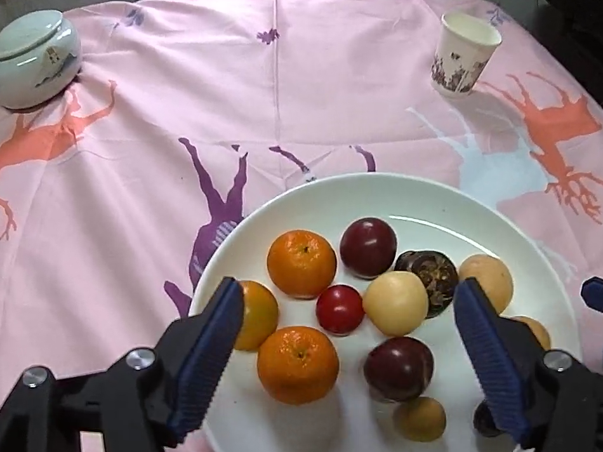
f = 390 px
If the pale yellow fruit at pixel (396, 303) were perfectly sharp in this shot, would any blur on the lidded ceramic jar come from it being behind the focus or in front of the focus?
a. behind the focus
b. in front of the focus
a. behind the focus
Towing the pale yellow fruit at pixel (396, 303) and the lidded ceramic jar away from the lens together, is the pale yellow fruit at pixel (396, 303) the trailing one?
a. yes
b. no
a. yes
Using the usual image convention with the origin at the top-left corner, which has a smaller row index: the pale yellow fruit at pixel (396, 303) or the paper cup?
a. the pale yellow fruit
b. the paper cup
b. the paper cup
